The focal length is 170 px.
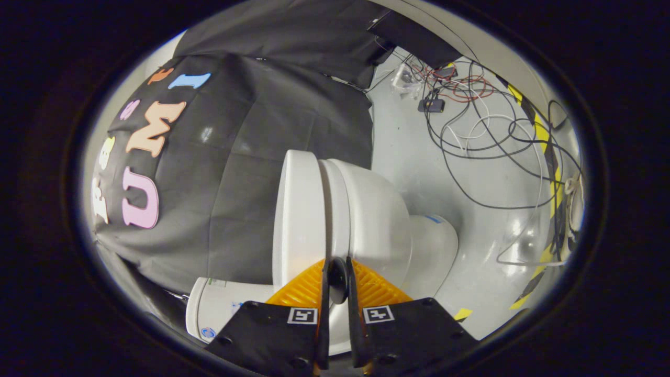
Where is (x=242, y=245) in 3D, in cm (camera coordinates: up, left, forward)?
(-22.0, 37.4, 55.8)

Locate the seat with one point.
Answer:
(335, 209)

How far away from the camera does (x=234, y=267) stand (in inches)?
20.69

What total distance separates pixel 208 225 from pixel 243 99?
649 millimetres

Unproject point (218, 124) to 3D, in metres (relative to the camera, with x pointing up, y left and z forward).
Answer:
(0.344, 0.513, 0.527)

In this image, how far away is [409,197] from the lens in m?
0.530

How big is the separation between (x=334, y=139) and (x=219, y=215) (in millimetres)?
617

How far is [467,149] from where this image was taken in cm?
33.6

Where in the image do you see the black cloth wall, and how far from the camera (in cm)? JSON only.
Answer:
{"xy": [235, 172], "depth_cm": 56.9}

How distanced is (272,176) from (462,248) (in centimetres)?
68.7

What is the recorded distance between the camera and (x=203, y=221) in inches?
19.50

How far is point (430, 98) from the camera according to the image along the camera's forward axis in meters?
0.441

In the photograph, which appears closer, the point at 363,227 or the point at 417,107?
the point at 363,227

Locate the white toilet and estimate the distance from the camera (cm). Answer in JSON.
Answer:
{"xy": [366, 220], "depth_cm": 14.8}

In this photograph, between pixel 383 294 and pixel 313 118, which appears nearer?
pixel 383 294

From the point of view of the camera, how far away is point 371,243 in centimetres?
14.1

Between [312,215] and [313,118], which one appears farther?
[313,118]

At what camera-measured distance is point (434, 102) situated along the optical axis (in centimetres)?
41.8

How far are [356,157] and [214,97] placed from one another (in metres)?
0.781

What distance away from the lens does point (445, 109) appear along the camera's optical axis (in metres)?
0.392

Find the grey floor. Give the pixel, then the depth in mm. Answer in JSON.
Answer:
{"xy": [413, 156], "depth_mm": 530}
